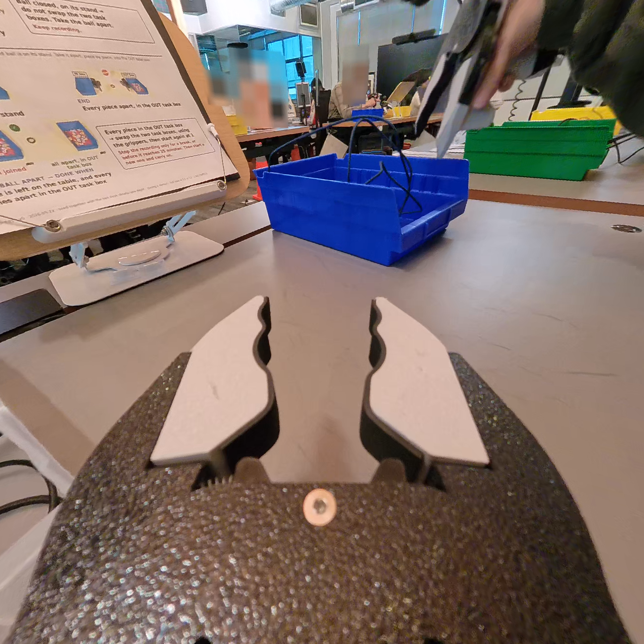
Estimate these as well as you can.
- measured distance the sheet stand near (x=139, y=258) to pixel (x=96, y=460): 452 mm
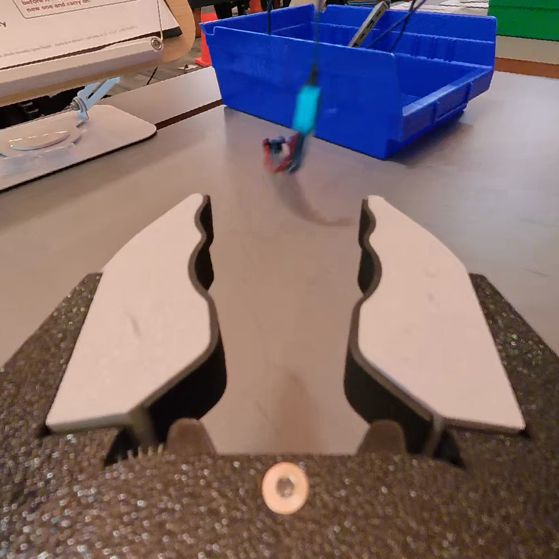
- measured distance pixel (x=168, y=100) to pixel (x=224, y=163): 236 mm
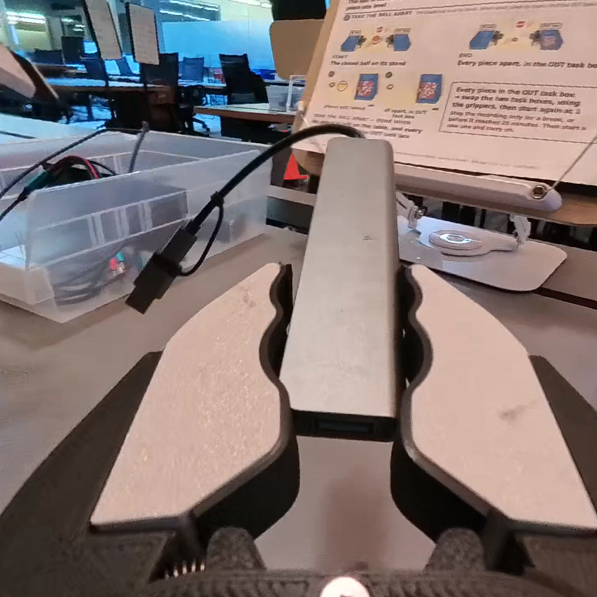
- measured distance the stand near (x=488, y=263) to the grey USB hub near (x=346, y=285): 394 mm
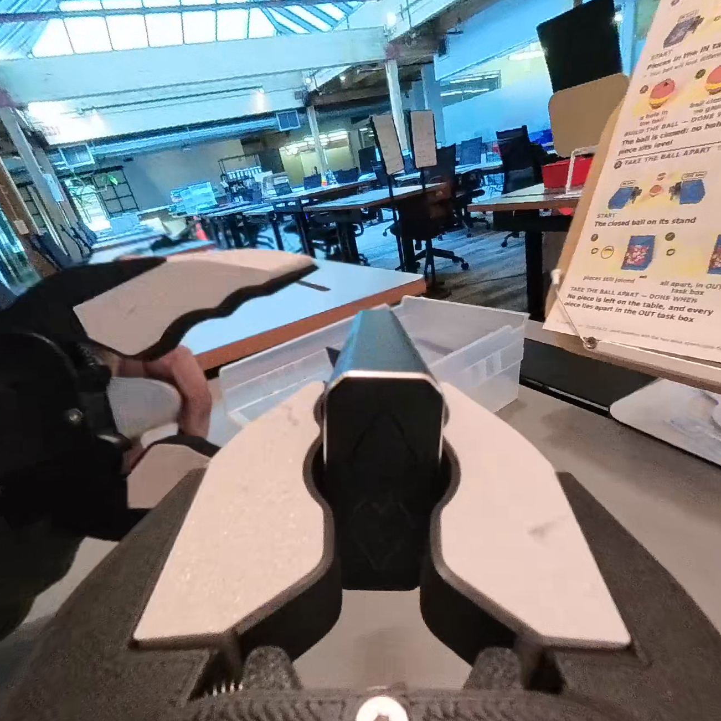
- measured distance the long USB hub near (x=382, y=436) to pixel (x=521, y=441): 33 mm
